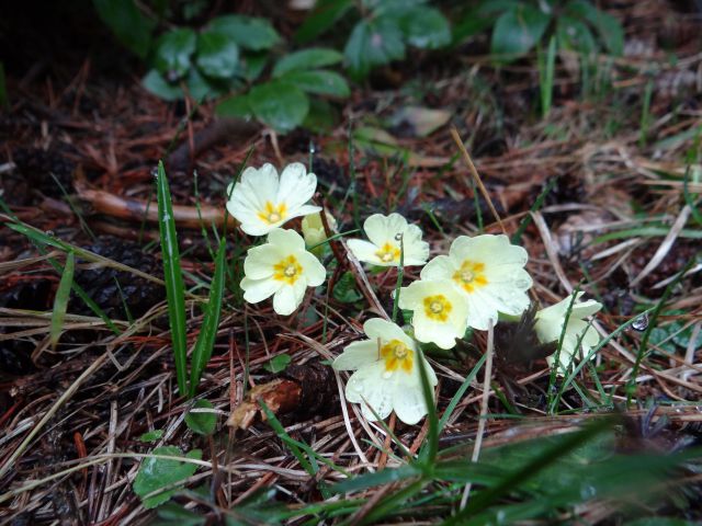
The object referred to as the primrose plant is roughly 11.9 cm long.
The object referred to as the green leaf seen at (x=173, y=279) is roughly 7.0 cm long.
The width of the pale yellow primrose flower seen at (x=484, y=276) is 3.1 cm.
Going straight from the ivy-like leaf seen at (x=247, y=31) to the pale yellow primrose flower seen at (x=484, y=276) covers 22.2 cm.
In terms of distance to the camera, between the ivy-like leaf seen at (x=247, y=31) and the pale yellow primrose flower seen at (x=484, y=276) the larger belongs to the ivy-like leaf.
